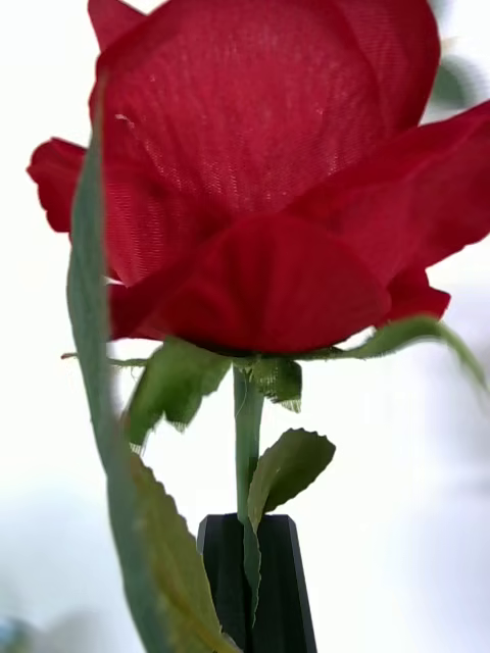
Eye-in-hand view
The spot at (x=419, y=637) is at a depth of 26.8 cm.
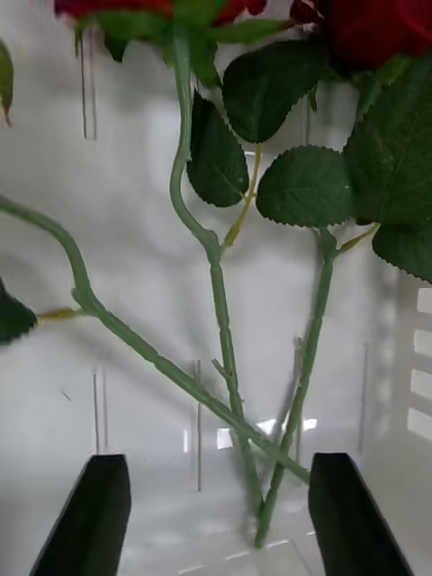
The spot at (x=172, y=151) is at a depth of 16.3 cm.
